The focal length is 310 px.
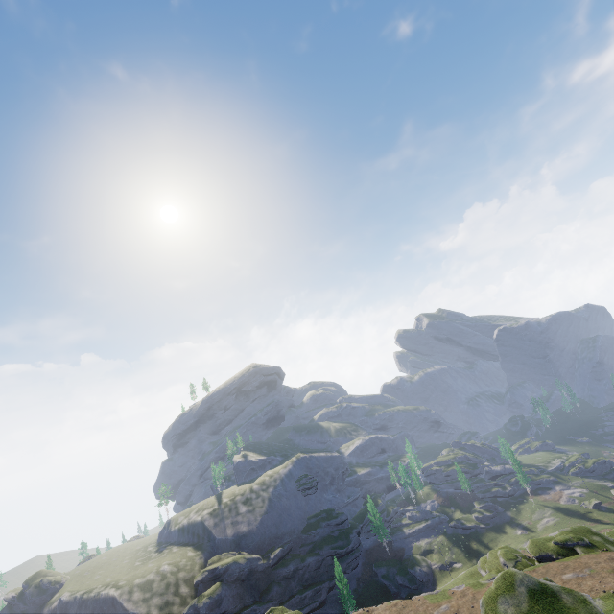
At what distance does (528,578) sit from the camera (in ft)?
92.2

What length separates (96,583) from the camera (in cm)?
7819

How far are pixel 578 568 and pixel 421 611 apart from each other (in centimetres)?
2003

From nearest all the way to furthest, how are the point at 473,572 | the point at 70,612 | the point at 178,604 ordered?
the point at 473,572, the point at 178,604, the point at 70,612

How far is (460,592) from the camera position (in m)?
40.5

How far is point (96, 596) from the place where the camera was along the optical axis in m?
72.8

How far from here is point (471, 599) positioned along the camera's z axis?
3878 centimetres

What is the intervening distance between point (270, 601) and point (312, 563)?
1267 centimetres

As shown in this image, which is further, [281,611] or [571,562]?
[281,611]

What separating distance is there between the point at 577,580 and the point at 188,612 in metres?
71.8

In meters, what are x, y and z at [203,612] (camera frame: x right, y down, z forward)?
(-21.50, 63.70, 64.00)

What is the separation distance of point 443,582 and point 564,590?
64422 millimetres

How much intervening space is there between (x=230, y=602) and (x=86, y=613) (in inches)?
1396

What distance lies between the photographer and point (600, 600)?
108 ft

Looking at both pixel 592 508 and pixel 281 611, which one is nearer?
pixel 281 611

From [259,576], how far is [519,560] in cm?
6047

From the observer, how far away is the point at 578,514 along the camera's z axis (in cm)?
7719

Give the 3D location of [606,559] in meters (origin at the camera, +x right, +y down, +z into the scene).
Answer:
(37.20, 31.37, 38.09)

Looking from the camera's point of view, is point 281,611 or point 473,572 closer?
point 281,611

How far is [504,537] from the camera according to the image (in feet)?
260

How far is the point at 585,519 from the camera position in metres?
74.8

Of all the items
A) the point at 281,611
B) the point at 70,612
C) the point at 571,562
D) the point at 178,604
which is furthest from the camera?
the point at 70,612

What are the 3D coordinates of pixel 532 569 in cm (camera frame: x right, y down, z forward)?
(2978, 3459, 4047)
